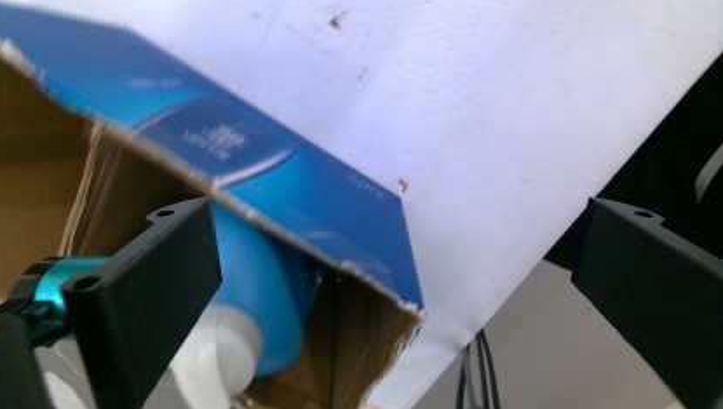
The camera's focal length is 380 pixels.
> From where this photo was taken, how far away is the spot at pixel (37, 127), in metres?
0.250m
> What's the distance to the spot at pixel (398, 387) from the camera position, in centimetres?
38.6cm
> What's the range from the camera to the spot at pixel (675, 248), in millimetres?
71mm
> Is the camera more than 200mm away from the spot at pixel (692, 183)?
yes
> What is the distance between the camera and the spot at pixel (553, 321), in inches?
43.5in
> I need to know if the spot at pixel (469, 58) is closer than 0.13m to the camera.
no
